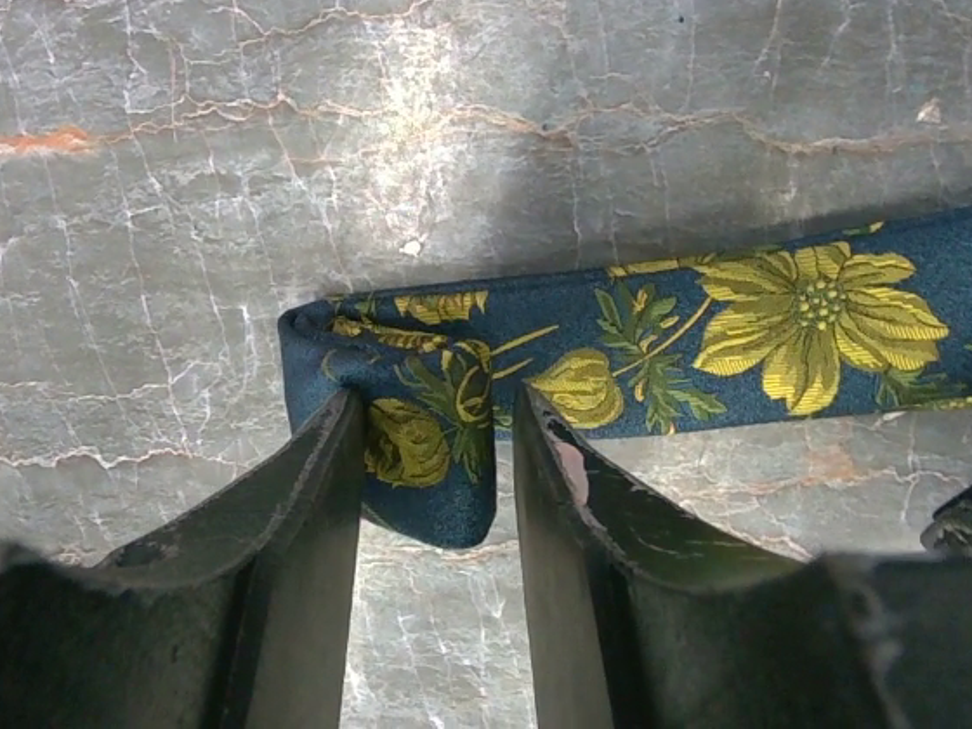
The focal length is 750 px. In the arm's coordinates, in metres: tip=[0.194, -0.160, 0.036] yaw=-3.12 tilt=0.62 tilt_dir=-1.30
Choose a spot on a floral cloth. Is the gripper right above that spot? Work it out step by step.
Floral cloth: pixel (962, 308)
Where the gripper would land: (435, 408)
Offset right in the image ≈ 0.099 m
Offset up in the image ≈ 0.020 m
Image right, in the arm's axes = (cos(yaw), sin(yaw)) = (cos(-3.12), sin(-3.12)) = (-1.000, -0.022)
Image up, in the arm's axes = (-sin(yaw), cos(yaw)) = (0.022, -1.000)
Move = offset right · image right + offset up · image up = 0.099 · (-1.000, -0.022) + 0.020 · (0.022, -1.000) = (-0.099, -0.022) m
Target = tip + move = (0.194, -0.160) + (-0.099, -0.022) = (0.095, -0.182) m
Distance to move = √((-0.099)² + (-0.022)²) = 0.101 m
Lined up (within 0.02 m)? 0.101 ≥ 0.02, so no
